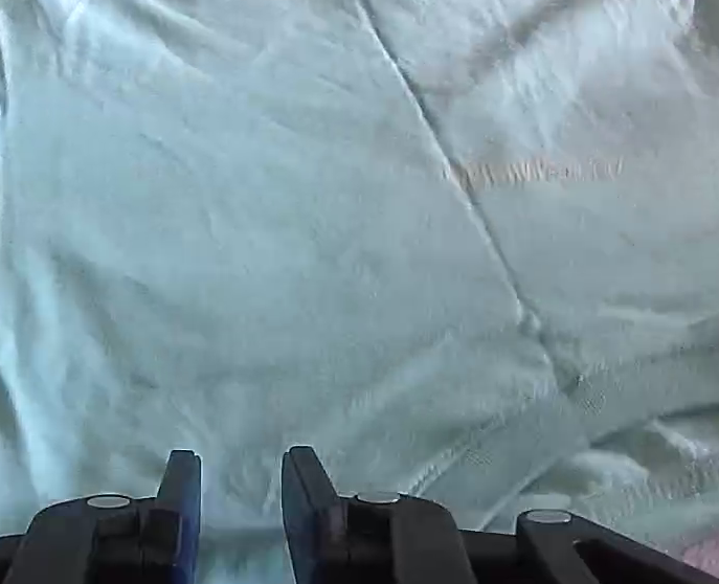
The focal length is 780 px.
Looking through the camera, pixel <30, 441> is about 16.8 cm away.
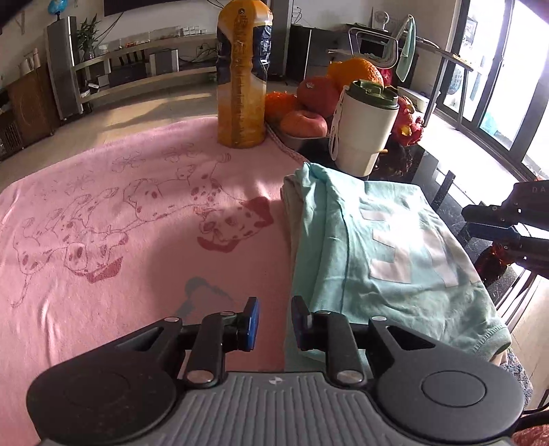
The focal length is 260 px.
Looking through the camera, pixel <85, 149> is about 116.6 cm away.
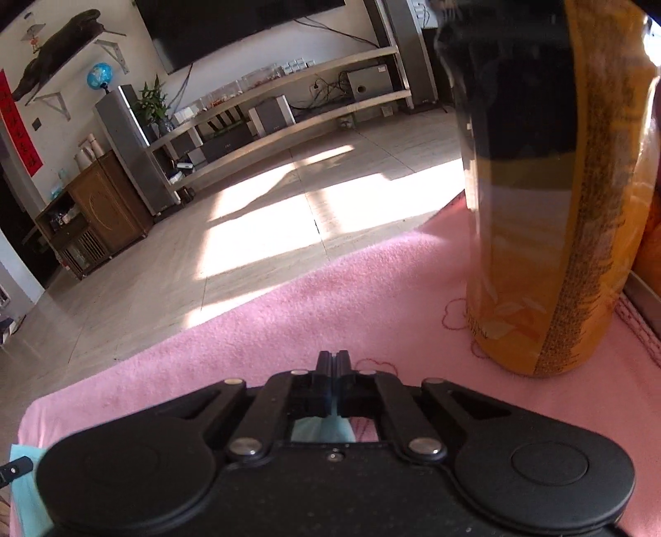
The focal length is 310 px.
Looking through the camera, pixel <434, 369> is about 16.1 cm away.
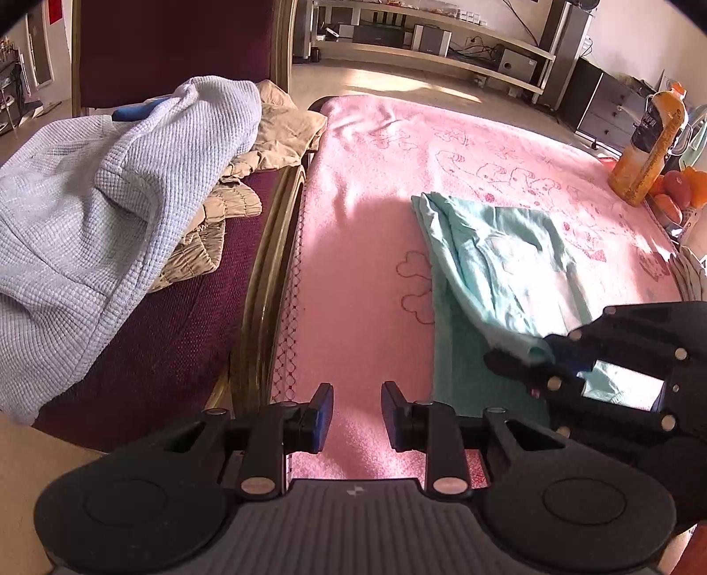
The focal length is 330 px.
Looking through the camera, pixel <508, 106> is about 178.1 cm away.
